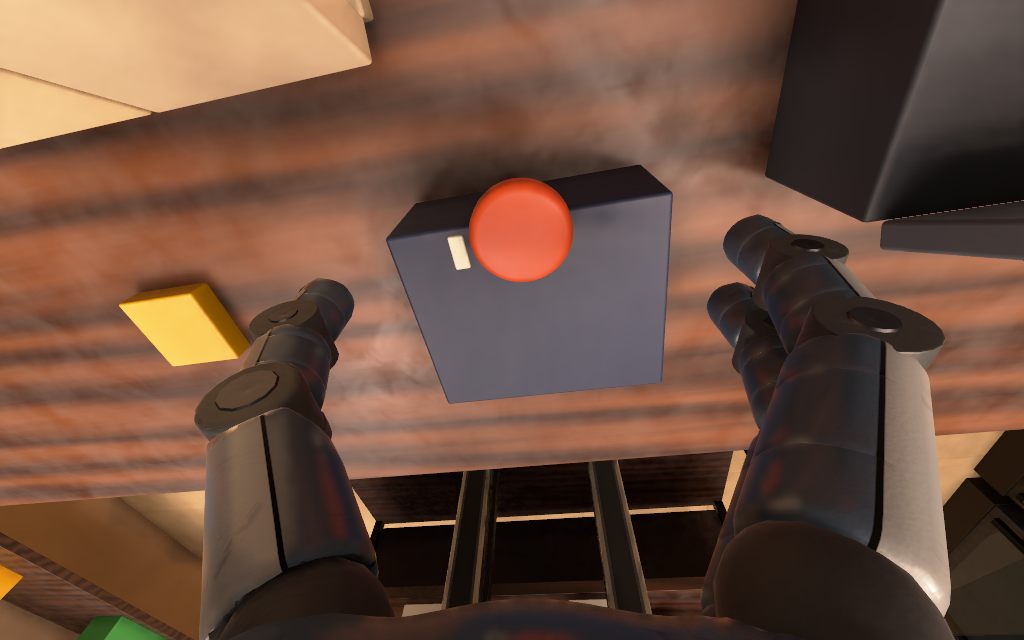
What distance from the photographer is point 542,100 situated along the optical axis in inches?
8.01

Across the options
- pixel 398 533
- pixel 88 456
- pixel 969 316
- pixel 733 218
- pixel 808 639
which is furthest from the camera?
pixel 398 533

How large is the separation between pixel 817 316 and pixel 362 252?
0.826ft

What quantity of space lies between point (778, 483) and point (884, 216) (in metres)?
0.17

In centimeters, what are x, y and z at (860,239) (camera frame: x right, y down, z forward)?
(22.3, -5.1, 24.0)

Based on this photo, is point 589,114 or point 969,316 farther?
point 969,316

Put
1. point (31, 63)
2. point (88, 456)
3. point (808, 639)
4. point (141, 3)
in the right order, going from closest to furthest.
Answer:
point (808, 639)
point (141, 3)
point (31, 63)
point (88, 456)

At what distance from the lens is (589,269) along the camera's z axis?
193 mm

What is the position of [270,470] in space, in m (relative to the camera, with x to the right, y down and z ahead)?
(-0.039, 0.025, 0.061)

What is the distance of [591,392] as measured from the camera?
0.32 metres

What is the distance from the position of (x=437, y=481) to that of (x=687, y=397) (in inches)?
59.88

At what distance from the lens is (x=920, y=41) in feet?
0.40

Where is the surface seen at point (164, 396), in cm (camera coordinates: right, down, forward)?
(-32.2, 7.1, 34.7)

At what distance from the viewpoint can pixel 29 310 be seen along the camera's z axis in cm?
29.7

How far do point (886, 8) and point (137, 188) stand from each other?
0.39 meters

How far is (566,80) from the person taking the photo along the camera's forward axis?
0.649 feet

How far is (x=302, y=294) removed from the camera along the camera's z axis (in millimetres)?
119

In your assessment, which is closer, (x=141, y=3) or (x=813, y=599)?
(x=813, y=599)

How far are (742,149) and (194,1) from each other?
25.0cm

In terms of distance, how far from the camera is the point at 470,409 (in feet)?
1.12

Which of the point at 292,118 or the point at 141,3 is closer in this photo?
the point at 141,3

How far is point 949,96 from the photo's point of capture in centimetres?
12.9

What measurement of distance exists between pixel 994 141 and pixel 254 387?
25.0cm
